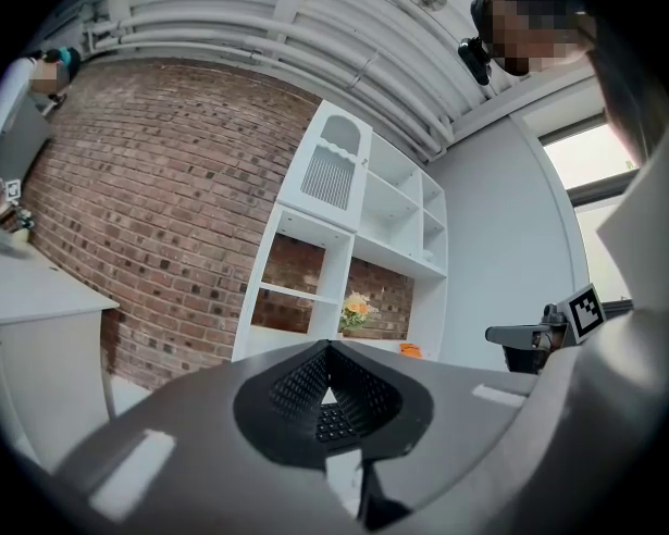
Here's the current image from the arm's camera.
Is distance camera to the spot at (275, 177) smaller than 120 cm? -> yes
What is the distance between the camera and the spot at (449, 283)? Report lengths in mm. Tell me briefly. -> The range from the camera to the spot at (449, 283) is 1142 mm.
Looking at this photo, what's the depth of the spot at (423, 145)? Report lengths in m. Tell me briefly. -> In camera coordinates, the spot at (423, 145) has a depth of 1.259 m.
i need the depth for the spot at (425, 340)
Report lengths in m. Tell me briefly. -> The distance between the lens and the spot at (425, 340) is 0.886 m.
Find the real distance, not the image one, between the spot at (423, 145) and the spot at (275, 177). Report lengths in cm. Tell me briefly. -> The 3D distance between the spot at (423, 145) and the spot at (275, 177) comes to 147.3 cm.
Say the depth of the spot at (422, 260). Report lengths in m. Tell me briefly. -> The estimated depth of the spot at (422, 260) from the camera is 0.776 m.
